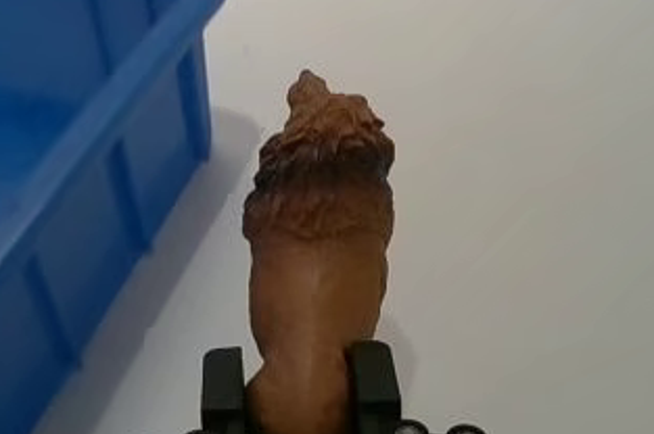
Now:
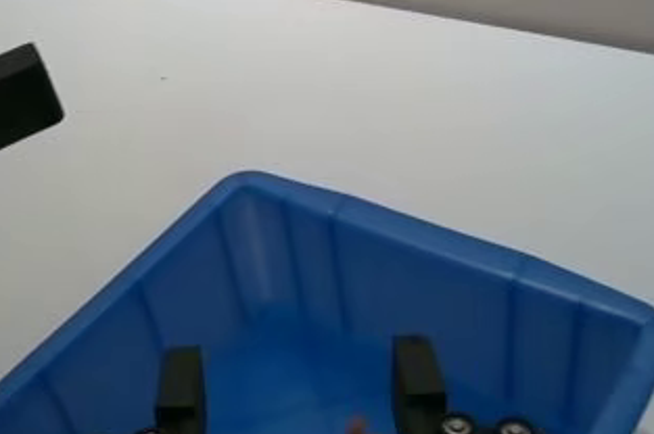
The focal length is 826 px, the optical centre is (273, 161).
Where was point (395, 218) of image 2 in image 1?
out of view
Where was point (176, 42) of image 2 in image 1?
out of view
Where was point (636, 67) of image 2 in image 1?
out of view
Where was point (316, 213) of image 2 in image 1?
out of view
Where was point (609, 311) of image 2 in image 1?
out of view
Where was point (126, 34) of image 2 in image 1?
out of view
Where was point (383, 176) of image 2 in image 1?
out of view
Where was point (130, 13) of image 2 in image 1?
out of view
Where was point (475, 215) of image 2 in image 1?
out of view
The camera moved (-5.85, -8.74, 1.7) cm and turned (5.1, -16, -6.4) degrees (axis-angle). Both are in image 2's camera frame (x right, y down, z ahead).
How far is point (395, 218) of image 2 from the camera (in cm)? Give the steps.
Match in image 1: out of view, so can't triangulate
Depth by eye ≈ 31.2 cm
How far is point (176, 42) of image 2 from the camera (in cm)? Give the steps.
Match in image 1: out of view, so can't triangulate
Depth by eye ≈ 59.9 cm
